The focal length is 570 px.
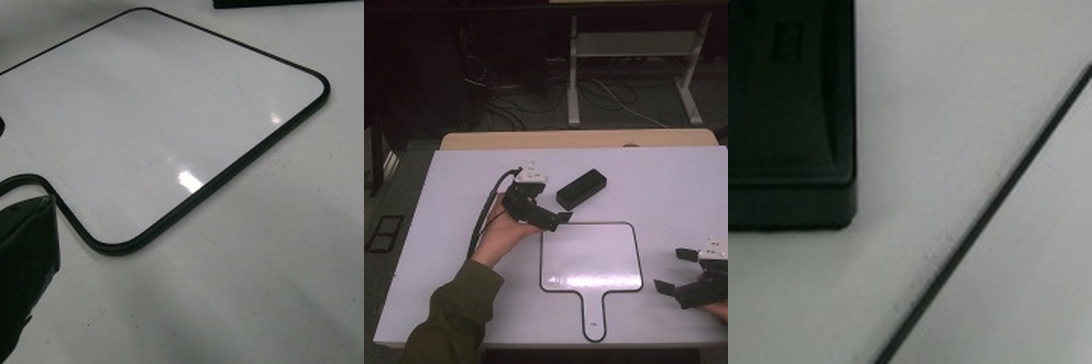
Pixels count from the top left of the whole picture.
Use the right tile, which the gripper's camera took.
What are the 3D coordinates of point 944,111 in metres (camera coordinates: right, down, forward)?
(0.014, -0.029, 0.230)

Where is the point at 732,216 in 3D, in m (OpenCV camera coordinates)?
(-0.058, 0.011, 0.185)

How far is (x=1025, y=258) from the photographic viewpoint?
0.640 ft

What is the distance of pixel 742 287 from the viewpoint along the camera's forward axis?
0.606ft

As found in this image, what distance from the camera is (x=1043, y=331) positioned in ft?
0.598

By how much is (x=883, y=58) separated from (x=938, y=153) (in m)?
0.053

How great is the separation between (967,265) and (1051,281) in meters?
0.028

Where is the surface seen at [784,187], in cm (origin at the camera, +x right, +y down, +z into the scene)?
(-3.9, 0.1, 17.6)

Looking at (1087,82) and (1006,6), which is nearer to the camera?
(1087,82)

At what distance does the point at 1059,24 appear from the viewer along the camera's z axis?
26.3 cm

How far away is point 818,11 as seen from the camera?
0.700 ft

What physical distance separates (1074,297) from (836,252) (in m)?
0.079

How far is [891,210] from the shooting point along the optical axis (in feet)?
0.669

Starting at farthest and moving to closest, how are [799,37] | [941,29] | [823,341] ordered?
[941,29] > [799,37] > [823,341]

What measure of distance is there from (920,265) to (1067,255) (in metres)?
0.050

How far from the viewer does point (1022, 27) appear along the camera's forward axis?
26.0 cm

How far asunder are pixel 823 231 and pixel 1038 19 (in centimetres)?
14.6

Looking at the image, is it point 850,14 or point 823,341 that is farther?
point 850,14

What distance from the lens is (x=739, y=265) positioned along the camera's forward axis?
0.188 meters

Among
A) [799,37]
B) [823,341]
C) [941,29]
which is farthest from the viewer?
[941,29]

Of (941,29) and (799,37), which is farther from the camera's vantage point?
(941,29)

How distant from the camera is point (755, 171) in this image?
175 millimetres

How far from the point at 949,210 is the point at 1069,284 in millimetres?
47
